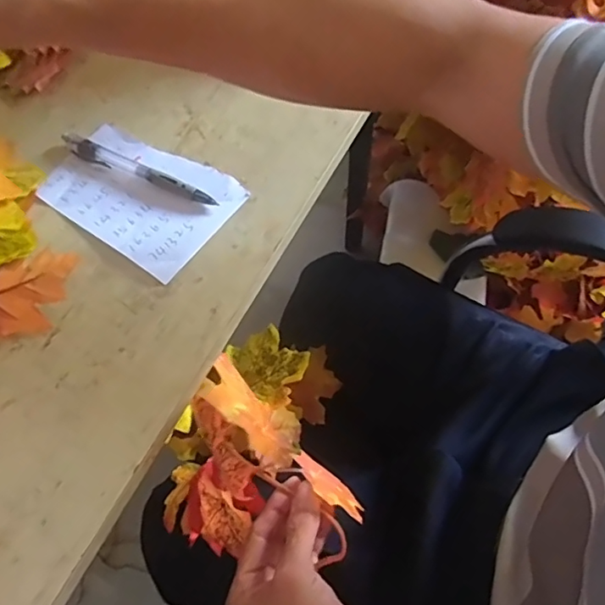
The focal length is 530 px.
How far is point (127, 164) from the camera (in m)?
0.384
